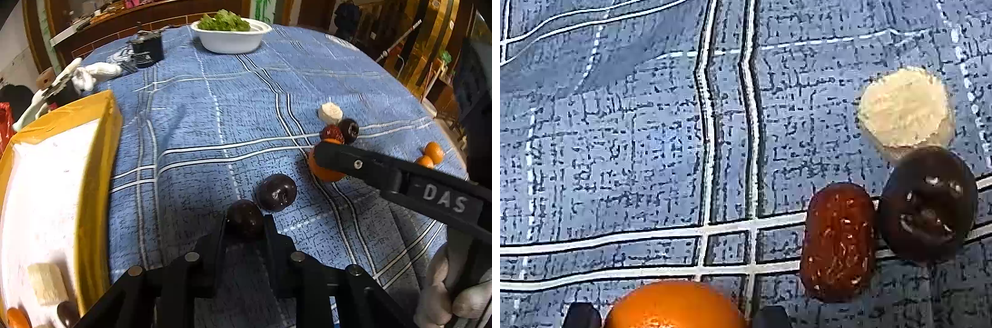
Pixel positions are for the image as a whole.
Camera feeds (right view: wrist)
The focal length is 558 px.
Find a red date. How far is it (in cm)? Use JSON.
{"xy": [837, 241], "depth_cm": 13.1}
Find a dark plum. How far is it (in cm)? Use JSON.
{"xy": [928, 203], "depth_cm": 12.1}
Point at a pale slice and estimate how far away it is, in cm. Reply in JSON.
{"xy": [905, 109], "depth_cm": 14.6}
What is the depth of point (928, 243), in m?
0.122
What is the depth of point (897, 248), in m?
0.129
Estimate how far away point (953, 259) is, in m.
0.127
